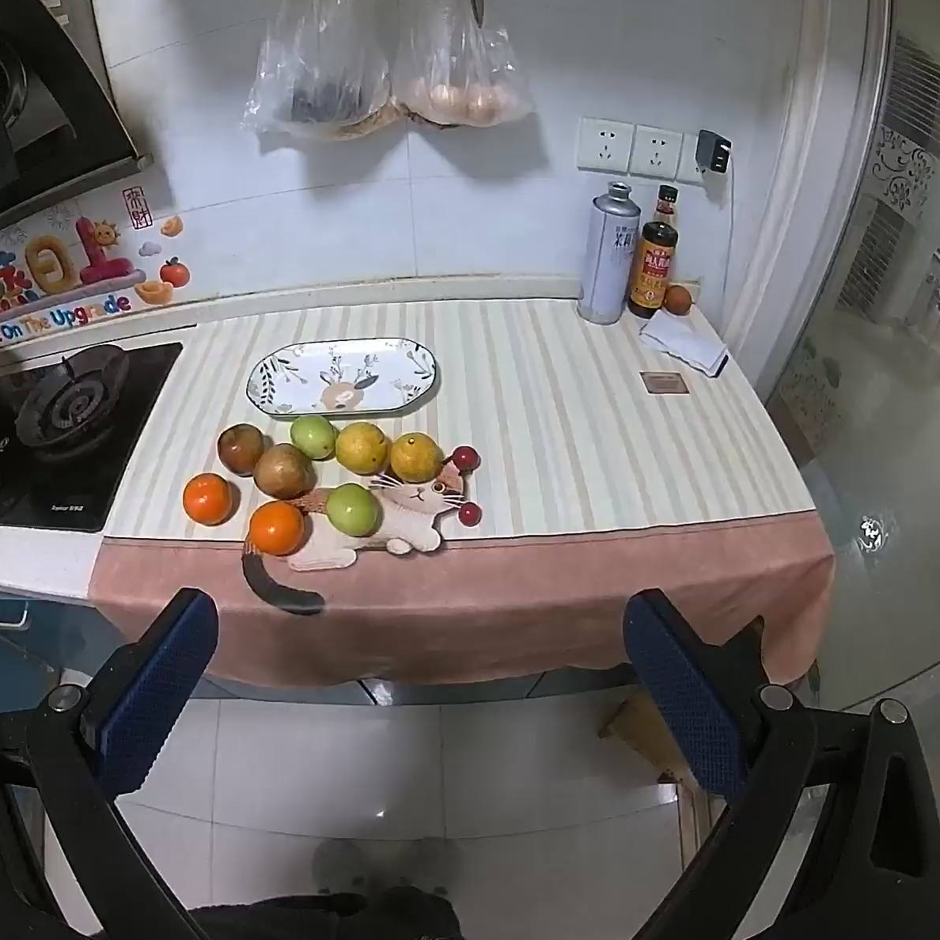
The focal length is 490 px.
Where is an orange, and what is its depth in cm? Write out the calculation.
Pixel: (275, 530)
Edges: (272, 554), (280, 501)
Size in pixels = √((280 - 272)² + (554 - 501)²) = 54 px
Actual size ≈ 6.1 cm
Depth = focal length · actual size / size in pixels = 490 · 6.1 / 54 = 55.4 cm
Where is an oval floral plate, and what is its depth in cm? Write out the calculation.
Pixel: (333, 377)
Edges: (246, 382), (435, 374)
Size in pixels = √((435 - 246)² + (382 - 374)²) = 189 px
Actual size ≈ 28.6 cm
Depth = focal length · actual size / size in pixels = 490 · 28.6 / 189 = 74.1 cm
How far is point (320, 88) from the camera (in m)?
0.474
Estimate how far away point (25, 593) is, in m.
0.517
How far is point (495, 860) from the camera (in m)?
0.847
